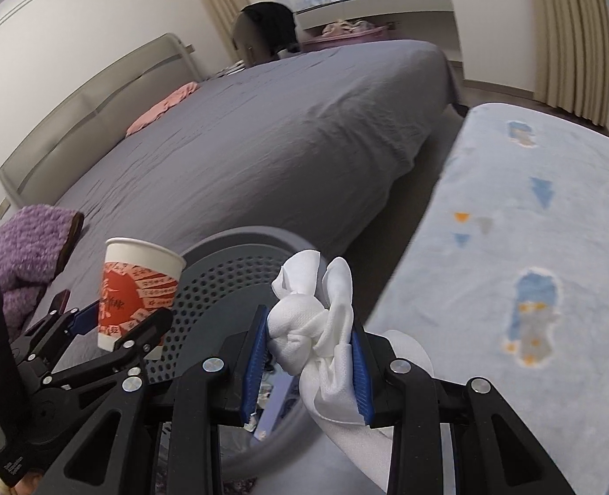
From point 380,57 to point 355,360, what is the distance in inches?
33.34

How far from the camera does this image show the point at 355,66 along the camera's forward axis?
62.9 centimetres

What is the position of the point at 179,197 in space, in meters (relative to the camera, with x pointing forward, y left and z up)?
(0.407, 0.205, 0.083)

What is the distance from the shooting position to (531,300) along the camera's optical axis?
0.158 meters

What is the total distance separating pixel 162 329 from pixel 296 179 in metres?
0.332

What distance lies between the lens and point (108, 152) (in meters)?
1.608

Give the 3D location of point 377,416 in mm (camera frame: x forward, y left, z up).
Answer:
(61, -20, -46)

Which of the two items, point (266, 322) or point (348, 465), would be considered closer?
point (266, 322)

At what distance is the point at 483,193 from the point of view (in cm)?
24.2

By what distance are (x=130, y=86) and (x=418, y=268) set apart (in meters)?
2.360

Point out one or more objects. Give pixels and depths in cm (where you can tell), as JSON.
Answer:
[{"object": "blue blanket", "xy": [546, 239]}, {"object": "crumpled white tissue", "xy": [313, 318], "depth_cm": 10.2}]

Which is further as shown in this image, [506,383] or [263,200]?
[263,200]

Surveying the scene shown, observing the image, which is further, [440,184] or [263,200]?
[263,200]

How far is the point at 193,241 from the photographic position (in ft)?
1.176

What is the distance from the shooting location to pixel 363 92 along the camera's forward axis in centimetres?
51.6

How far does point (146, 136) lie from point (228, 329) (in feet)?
4.032

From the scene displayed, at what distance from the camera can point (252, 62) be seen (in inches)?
62.98

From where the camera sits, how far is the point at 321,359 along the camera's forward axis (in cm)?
10.0
